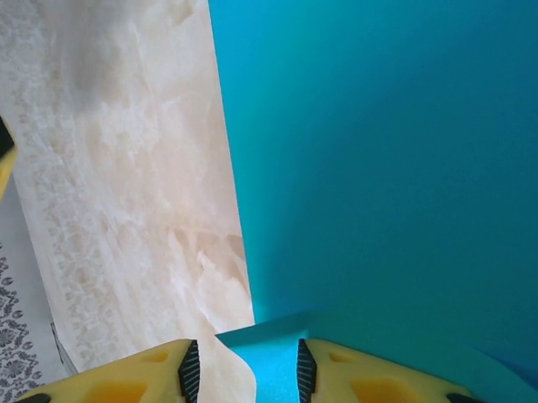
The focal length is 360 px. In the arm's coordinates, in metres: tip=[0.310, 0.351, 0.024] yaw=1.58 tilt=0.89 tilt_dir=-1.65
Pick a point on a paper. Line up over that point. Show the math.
Paper: pixel (274, 381)
Spot straight below the gripper: (258, 351)
Offset right in the picture ≈ 0.001 m
Offset up in the picture ≈ -0.014 m
Picture right, in the arm's axes = (cos(yaw), sin(yaw)) = (cos(1.58), sin(1.58)) = (-0.009, 1.000)
Picture up, in the arm's axes = (-sin(yaw), cos(yaw)) = (-1.000, -0.009)
Move = offset right · picture right + offset up · picture up = 0.001 · (-0.009, 1.000) + (-0.014) · (-1.000, -0.009) = (0.014, 0.001) m
New position = tip + move = (0.310, 0.351) + (0.014, 0.001) = (0.324, 0.352) m
Length of the move = √(0.014² + 0.001²) = 0.014 m
Lined up before moving (within 0.02 m)? 0.014 < 0.02, so yes
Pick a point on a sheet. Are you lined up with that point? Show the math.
Sheet: pixel (383, 154)
Spot straight below the gripper: (258, 351)
Offset right in the picture ≈ 0.022 m
Offset up in the picture ≈ 0.054 m
Picture right, in the arm's axes = (cos(yaw), sin(yaw)) = (cos(1.58), sin(1.58)) = (-0.009, 1.000)
Picture up, in the arm's axes = (-sin(yaw), cos(yaw)) = (-1.000, -0.009)
Move = offset right · picture right + offset up · picture up = 0.022 · (-0.009, 1.000) + 0.054 · (-1.000, -0.009) = (-0.054, 0.022) m
New position = tip + move = (0.310, 0.351) + (-0.054, 0.022) = (0.256, 0.373) m
Length of the move = √((-0.054)² + 0.022²) = 0.058 m
Lined up (within 0.02 m)? 0.058 ≥ 0.02, so no
